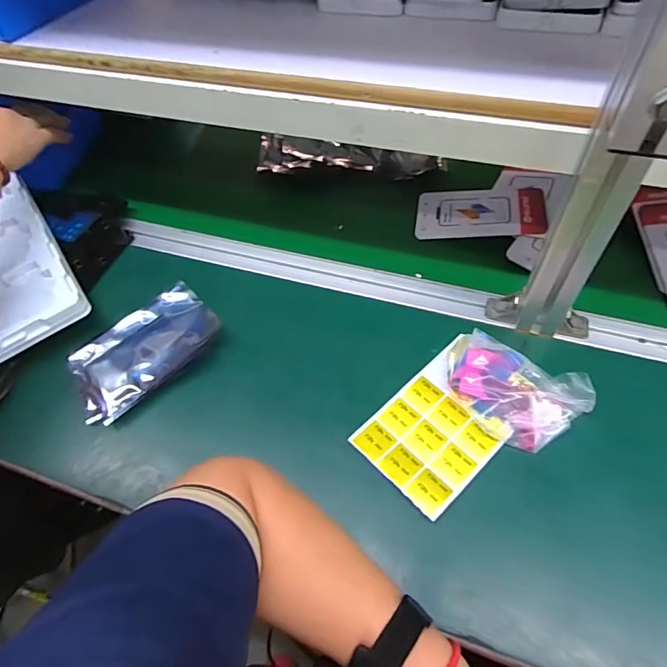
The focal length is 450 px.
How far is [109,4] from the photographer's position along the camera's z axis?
1.674 feet

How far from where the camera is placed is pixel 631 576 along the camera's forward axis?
0.359 m

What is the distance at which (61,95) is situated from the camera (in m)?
0.611

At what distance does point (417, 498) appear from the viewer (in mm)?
392

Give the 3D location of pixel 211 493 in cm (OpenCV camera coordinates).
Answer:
(-8.3, 10.9, 30.9)

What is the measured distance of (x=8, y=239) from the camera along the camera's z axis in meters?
0.558

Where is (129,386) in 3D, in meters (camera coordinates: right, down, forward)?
(-0.208, 0.054, 0.461)

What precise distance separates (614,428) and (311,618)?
1.023 feet

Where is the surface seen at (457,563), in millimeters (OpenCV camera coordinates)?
(100, 185, 366)

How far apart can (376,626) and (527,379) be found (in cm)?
26.0

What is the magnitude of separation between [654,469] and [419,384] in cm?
21.6

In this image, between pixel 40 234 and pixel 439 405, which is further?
pixel 40 234

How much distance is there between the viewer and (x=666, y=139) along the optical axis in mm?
248

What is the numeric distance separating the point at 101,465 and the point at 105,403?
0.196 feet

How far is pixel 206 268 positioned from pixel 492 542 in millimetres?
426

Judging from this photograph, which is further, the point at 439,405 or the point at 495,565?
the point at 439,405

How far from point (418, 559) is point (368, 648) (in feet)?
0.275

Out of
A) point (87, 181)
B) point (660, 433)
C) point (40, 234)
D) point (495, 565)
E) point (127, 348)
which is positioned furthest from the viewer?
point (87, 181)

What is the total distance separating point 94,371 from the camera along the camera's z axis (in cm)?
47.7

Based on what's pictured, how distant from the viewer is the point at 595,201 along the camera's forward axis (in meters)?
0.336

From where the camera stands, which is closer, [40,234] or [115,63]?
[115,63]

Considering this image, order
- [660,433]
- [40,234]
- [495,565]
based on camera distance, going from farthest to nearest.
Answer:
[40,234] → [660,433] → [495,565]

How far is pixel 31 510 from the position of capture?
2.462ft
